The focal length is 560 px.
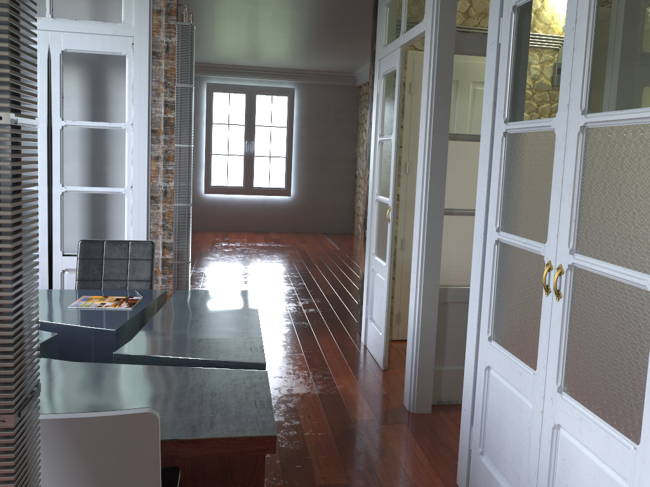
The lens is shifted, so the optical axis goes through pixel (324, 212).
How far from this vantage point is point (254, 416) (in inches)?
67.0

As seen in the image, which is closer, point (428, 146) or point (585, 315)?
point (585, 315)

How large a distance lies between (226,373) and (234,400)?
22 centimetres

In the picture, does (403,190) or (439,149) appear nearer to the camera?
(439,149)

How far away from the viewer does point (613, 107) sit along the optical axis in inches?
63.0

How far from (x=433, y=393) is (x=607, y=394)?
6.07 ft

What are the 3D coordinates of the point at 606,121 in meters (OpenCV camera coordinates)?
(0.81, -0.26, 1.61)

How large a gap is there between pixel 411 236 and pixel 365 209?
42 cm

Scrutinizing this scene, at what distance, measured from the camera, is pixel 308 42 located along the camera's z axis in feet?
25.4

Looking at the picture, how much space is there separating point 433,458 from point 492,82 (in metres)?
1.81

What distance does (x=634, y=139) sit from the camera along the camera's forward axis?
151 centimetres

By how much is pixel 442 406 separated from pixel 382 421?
1.46 feet

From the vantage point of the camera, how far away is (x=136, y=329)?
8.93 feet

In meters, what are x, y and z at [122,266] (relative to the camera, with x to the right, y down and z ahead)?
(-1.17, 0.31, 3.25)

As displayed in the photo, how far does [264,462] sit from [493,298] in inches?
43.0

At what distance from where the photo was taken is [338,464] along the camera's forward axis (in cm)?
267

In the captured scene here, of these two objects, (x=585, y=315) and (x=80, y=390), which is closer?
(x=585, y=315)

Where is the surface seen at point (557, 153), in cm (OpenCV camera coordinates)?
(76, -19, 184)

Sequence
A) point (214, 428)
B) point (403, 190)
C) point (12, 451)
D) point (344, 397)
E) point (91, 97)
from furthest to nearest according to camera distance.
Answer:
1. point (403, 190)
2. point (91, 97)
3. point (344, 397)
4. point (214, 428)
5. point (12, 451)

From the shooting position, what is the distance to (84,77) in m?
3.99

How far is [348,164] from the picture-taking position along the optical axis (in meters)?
10.7

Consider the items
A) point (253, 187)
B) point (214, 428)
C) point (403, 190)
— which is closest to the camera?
point (214, 428)

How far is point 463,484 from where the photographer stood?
2.48 metres
